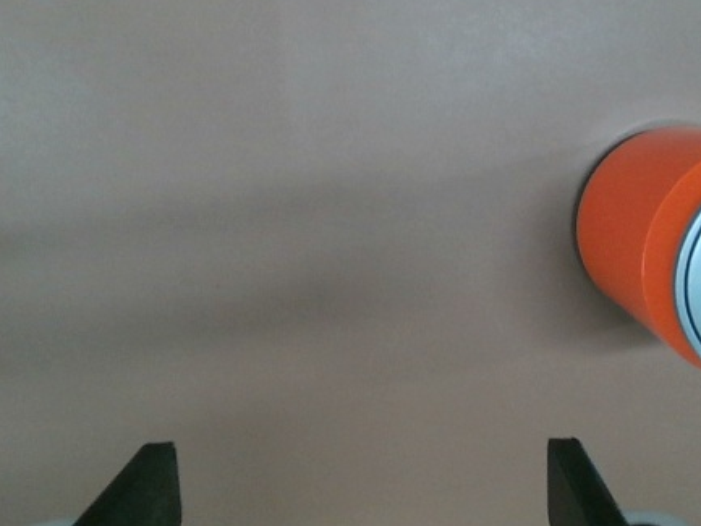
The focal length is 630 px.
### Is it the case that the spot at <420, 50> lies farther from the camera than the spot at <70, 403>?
nope

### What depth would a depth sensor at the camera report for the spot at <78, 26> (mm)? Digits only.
568

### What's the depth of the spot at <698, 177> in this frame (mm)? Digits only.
401

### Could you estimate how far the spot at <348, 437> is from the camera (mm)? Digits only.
657

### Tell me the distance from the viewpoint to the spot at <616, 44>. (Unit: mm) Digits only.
535

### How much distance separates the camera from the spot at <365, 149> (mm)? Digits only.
578

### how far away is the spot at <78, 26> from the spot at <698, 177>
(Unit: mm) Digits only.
530

